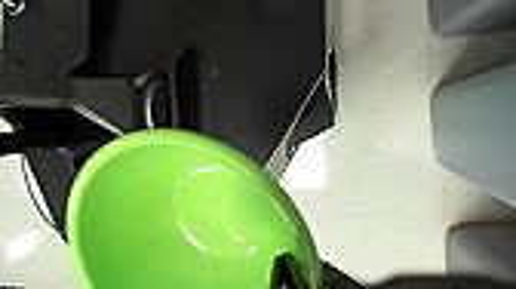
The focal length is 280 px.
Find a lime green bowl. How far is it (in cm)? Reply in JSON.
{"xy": [182, 219], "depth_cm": 16.9}
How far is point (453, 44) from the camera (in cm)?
63.0
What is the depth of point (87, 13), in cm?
51.2
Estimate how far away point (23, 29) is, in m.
0.553
